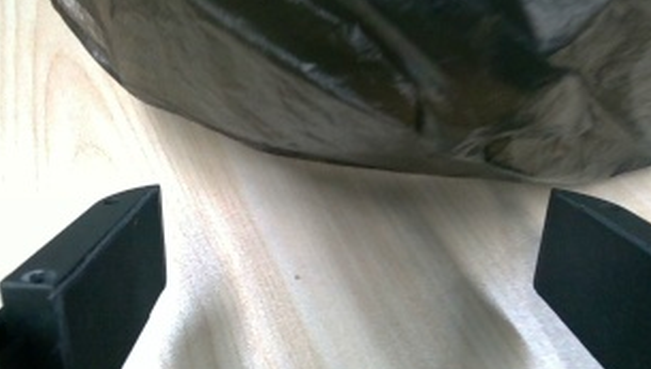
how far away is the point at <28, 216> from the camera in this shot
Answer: Maybe 121 mm.
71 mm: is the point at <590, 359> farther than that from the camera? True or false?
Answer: true
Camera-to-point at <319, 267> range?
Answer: It's about 115 mm away.
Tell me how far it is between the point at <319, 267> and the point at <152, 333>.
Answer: My estimate is 42 mm.
